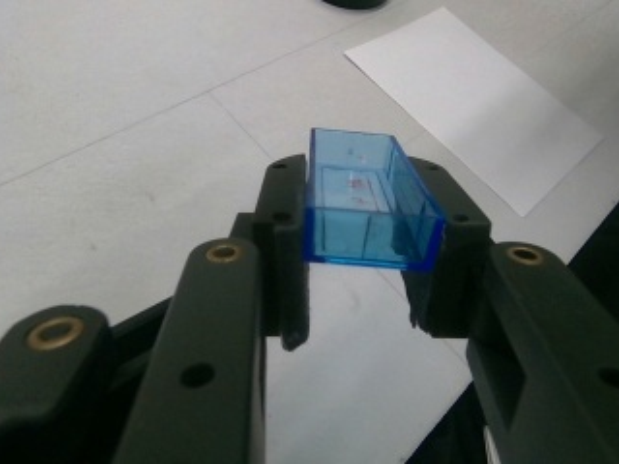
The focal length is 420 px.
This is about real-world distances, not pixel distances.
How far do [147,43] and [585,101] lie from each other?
293mm

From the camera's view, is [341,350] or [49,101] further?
[49,101]

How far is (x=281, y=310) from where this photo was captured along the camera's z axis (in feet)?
0.292

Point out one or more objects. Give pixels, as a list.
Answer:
- clear blue cap [368,198]

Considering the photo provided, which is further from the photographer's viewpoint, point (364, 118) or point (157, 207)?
point (364, 118)

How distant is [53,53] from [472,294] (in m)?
0.249

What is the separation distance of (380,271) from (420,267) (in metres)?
0.115

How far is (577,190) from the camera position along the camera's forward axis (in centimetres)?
24.9

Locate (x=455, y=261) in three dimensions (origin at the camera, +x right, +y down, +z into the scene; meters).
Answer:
(0.030, 0.006, 0.086)

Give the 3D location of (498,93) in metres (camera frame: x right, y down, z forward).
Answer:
(0.127, -0.093, 0.276)

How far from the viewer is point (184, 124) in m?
0.222

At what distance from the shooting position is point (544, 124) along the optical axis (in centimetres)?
27.0

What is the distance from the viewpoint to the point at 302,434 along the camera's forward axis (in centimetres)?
16.2

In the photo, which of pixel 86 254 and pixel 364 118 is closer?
pixel 86 254

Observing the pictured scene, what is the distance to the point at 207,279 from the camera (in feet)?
0.235

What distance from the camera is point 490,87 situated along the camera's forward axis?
27.7 cm

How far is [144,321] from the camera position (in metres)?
0.074

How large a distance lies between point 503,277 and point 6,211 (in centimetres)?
20.0
